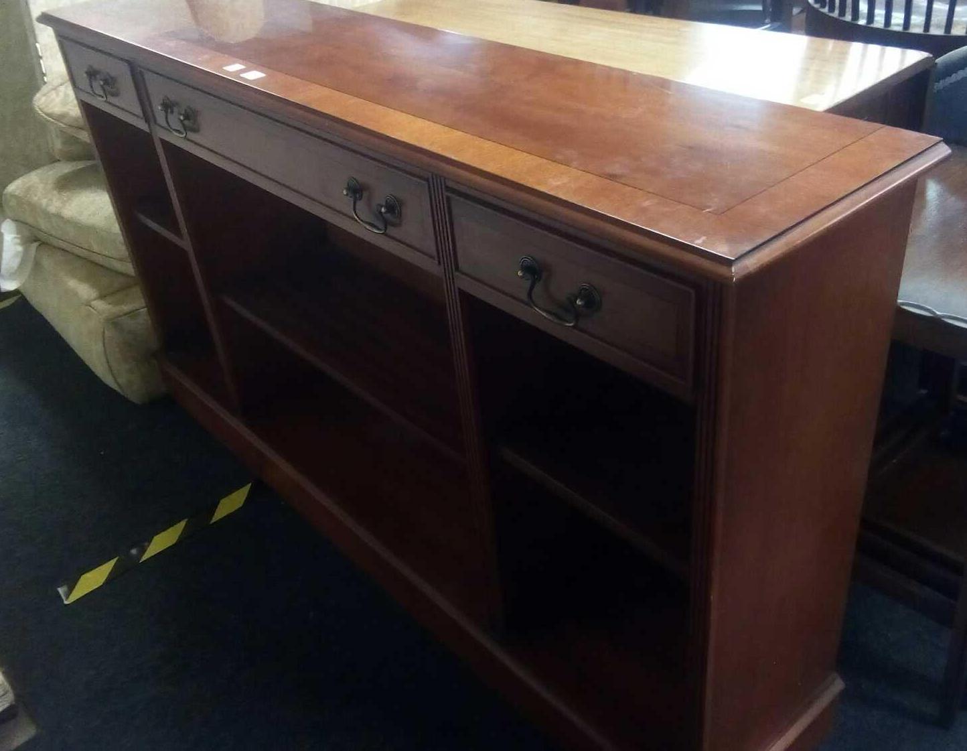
If I drew a straight line from the yellow and black hazard tape at (152, 547) to the drawer front at (298, 161), how long would it be? Use a full sentence. As the crow flies, the yellow and black hazard tape at (152, 547) to the drawer front at (298, 161) is 0.87 m.
Which object, the yellow and black hazard tape or the vertical divider panel at (468, 396), has more distance to the camera? Use a full sentence. Between the yellow and black hazard tape and the vertical divider panel at (468, 396), the greater distance from the camera belongs to the yellow and black hazard tape.
The armchair cushion at (98, 319) — depth? Use a full sentence. Seen from the camera, the armchair cushion at (98, 319) lies at a depth of 2.74 m.
What distance is there between the surface at (524, 599) and the armchair cushion at (98, 319)? Use a full sentence. The surface at (524, 599) and the armchair cushion at (98, 319) sit about 1.18 m from each other.
